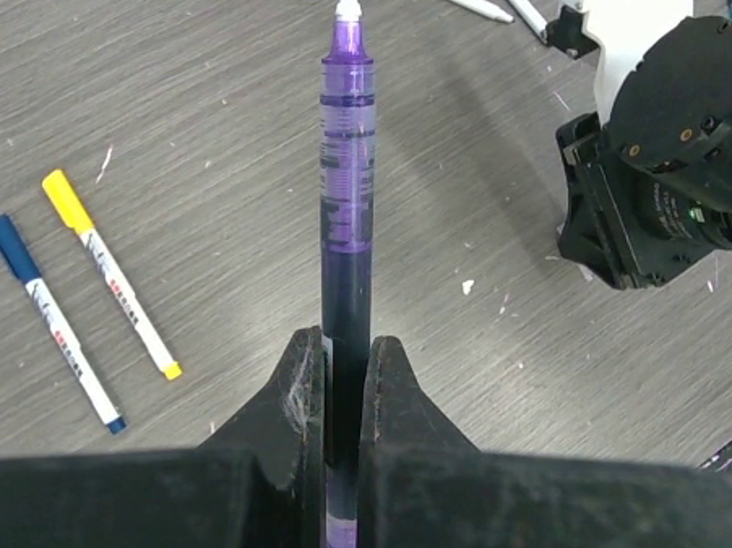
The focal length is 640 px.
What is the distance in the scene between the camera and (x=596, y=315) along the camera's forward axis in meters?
0.44

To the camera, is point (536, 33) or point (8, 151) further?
point (536, 33)

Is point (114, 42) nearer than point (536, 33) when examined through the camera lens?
Yes

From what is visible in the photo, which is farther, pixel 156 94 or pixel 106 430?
pixel 156 94

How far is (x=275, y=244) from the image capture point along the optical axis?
1.303 ft

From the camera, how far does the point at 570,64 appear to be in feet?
1.51

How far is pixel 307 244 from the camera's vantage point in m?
0.40

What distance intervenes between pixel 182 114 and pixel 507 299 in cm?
24.1

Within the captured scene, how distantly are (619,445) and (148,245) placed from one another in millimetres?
333

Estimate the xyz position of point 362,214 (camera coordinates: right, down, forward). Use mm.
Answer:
(-1, -11, 114)

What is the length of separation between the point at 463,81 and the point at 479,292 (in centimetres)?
14.6

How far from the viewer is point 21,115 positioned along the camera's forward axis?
0.37 metres

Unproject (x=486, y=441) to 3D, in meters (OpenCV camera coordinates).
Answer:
(0.077, 0.108, 0.412)

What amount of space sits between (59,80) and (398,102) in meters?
0.21

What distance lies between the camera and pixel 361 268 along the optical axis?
11.7cm

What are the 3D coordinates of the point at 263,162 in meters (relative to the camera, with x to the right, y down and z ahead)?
(-0.065, -0.071, 0.402)

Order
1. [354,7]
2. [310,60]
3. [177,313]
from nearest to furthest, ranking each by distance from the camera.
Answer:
[354,7] → [177,313] → [310,60]

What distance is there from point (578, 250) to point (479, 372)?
101 millimetres

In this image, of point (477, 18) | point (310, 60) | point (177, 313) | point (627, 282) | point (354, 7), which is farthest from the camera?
point (477, 18)

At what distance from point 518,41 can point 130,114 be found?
0.27 meters

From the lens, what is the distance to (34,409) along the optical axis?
35.6 centimetres

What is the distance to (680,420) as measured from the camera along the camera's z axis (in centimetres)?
44.3

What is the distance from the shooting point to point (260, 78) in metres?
0.41
